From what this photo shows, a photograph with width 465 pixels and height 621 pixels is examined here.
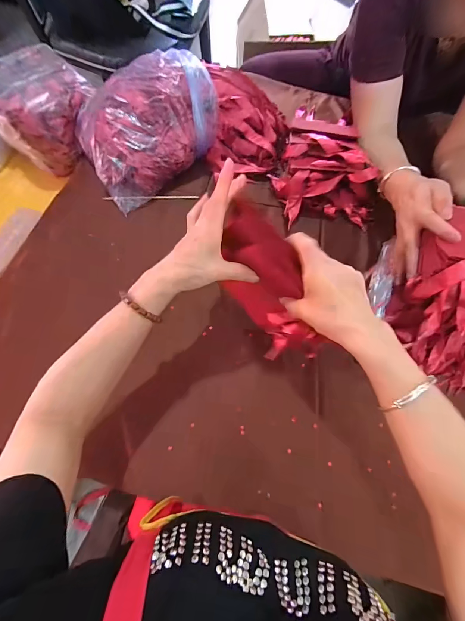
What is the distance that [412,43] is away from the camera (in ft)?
1.809

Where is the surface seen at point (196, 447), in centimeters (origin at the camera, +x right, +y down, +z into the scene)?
(-5.4, 20.7, 42.3)

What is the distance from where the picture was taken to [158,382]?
1.476ft

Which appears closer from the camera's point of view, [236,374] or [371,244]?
[236,374]

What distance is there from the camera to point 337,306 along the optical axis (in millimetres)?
293

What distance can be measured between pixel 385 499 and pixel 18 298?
65.4cm

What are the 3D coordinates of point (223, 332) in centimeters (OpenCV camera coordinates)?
(-1.5, 3.8, 49.1)

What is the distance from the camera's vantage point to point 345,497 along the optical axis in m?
0.405

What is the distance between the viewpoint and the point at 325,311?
302 millimetres

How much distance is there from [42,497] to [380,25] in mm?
886

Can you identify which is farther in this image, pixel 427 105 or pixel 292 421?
pixel 427 105

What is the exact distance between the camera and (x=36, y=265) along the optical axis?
0.507m

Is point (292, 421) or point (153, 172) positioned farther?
point (153, 172)

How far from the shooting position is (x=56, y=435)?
0.275 metres

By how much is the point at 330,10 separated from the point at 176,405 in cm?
202.1

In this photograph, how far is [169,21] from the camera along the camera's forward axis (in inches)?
40.73

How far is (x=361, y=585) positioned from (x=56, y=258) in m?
0.604

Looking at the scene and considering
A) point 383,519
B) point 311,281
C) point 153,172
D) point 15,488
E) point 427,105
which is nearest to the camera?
point 15,488

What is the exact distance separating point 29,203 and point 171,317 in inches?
22.17

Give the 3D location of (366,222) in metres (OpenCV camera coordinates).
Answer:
(0.278, -0.183, 0.583)

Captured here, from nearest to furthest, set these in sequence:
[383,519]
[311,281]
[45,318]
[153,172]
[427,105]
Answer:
[311,281], [383,519], [45,318], [153,172], [427,105]

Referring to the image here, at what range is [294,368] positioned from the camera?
1.533 feet

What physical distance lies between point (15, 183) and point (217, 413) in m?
0.768
